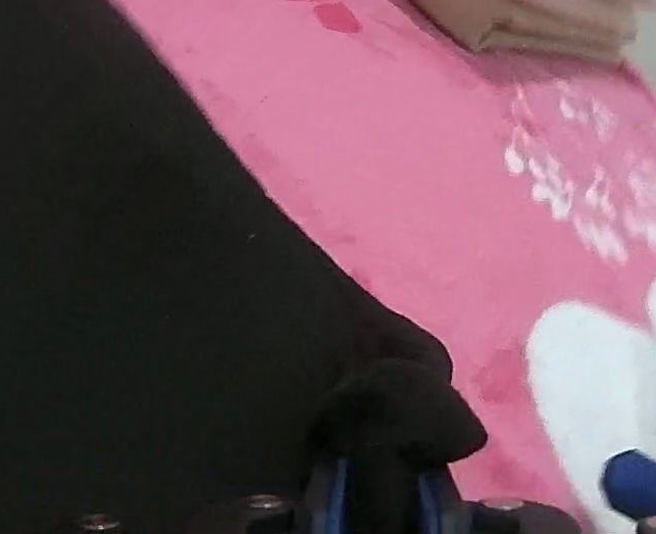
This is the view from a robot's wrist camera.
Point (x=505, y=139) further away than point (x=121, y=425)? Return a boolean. True
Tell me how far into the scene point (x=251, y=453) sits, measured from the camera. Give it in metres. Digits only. 0.160
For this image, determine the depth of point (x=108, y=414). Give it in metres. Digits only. 0.148
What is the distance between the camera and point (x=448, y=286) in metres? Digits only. 0.260
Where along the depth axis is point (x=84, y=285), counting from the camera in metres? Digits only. 0.169
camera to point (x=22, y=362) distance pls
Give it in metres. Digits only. 0.146
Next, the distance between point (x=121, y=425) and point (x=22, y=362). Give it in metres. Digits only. 0.024
